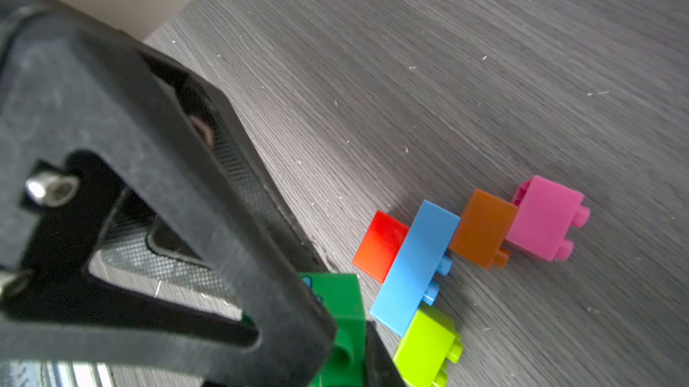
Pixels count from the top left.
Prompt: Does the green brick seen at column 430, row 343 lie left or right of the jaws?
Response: Right.

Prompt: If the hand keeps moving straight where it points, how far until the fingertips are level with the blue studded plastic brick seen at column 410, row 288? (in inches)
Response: 1.8 in.

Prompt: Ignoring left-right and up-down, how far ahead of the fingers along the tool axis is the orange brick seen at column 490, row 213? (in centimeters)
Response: 5.5 cm.

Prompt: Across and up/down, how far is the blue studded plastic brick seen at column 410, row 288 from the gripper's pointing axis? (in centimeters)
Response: Right: 4.7 cm / down: 3.0 cm.

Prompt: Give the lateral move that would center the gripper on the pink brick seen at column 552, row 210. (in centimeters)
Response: Right: 10.4 cm.

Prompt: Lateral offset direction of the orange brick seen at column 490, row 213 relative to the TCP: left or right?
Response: Right.

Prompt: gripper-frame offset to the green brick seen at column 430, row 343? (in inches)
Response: Right: 2.1 in / down: 1.8 in / forward: 1.1 in.

